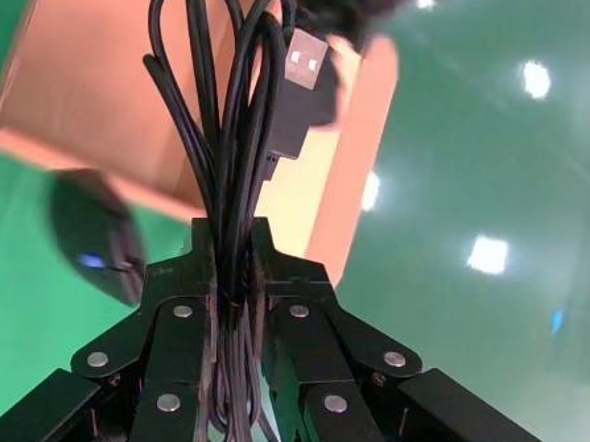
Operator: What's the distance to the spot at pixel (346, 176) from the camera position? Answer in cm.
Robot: 61.1
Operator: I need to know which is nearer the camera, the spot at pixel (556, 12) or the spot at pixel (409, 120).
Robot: spot at pixel (409, 120)
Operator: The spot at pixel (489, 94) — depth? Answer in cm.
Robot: 77.7
